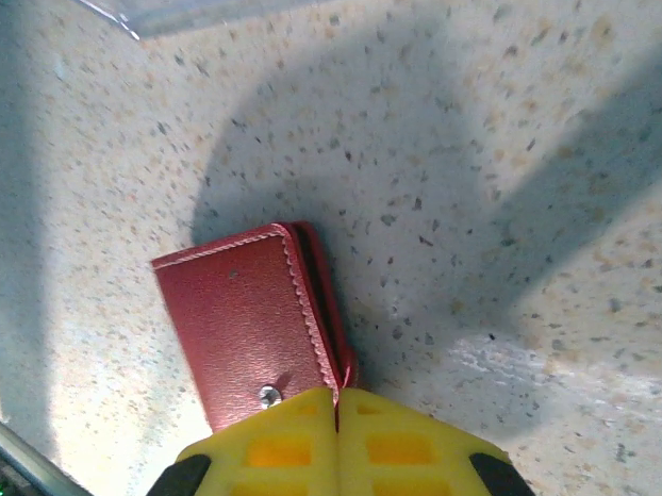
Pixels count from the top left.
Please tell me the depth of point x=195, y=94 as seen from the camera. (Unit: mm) Around 144 mm.
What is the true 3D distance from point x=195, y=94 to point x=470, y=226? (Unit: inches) 4.0 in
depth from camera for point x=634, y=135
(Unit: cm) It's 8.2 cm away.
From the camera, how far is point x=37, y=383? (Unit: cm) Roughly 30.5 cm from the viewpoint.
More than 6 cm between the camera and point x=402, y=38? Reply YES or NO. YES
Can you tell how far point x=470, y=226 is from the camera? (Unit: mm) It's roughly 104 mm from the lens.
